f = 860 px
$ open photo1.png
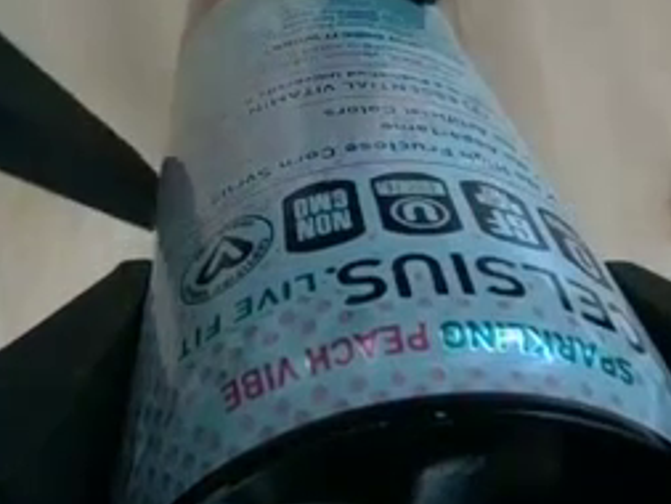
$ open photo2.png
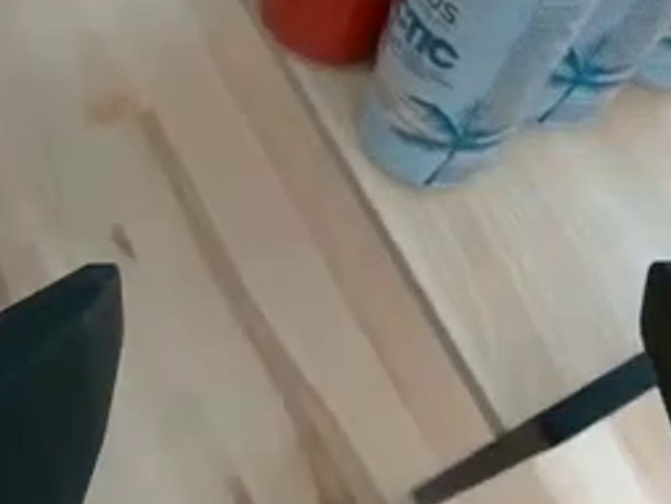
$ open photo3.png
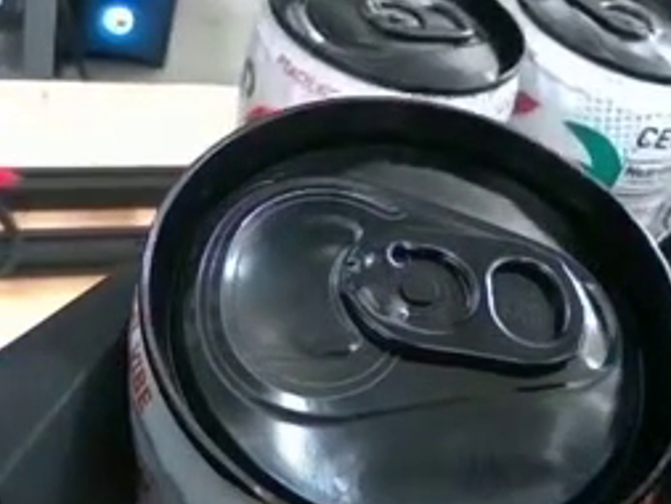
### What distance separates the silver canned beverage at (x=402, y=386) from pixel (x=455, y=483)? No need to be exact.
1 centimeter

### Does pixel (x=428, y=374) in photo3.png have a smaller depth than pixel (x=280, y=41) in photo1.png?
yep

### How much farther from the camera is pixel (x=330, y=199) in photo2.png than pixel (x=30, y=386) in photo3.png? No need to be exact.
41 centimeters

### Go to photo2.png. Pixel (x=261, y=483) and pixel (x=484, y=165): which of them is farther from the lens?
pixel (x=261, y=483)

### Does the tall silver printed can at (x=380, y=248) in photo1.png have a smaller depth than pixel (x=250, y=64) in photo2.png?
yep

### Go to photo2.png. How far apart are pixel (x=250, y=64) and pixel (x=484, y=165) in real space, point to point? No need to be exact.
23 centimeters

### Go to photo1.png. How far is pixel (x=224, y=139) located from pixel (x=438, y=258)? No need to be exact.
4 centimeters

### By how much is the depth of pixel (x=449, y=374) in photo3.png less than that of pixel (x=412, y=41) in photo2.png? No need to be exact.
18 centimeters

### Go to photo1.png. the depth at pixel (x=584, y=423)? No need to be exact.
7 centimeters

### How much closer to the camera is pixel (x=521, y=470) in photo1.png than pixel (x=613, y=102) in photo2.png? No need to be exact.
29 centimeters

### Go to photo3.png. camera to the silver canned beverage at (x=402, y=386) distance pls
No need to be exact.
8 centimeters

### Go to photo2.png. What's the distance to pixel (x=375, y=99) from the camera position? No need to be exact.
30 centimeters

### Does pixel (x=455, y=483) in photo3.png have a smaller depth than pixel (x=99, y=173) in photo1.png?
yep

